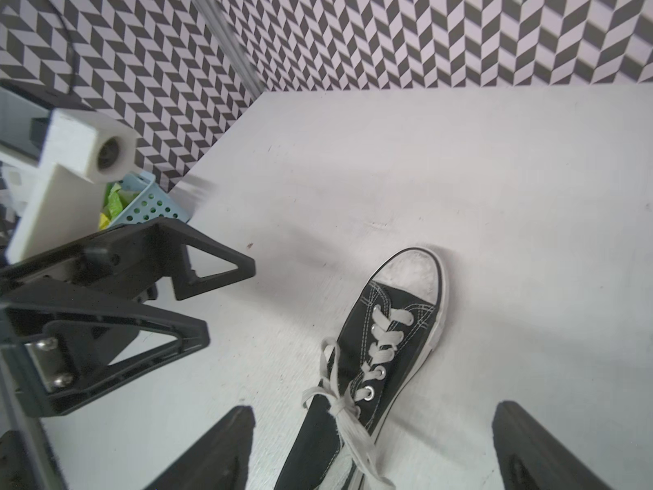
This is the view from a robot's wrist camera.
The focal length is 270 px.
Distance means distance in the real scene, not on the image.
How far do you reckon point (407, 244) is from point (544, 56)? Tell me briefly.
The distance is about 327 mm.
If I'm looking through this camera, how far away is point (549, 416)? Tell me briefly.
Close to 185 mm.
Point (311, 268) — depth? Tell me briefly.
Close to 343 mm.
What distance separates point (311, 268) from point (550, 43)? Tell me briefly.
About 427 mm apart.
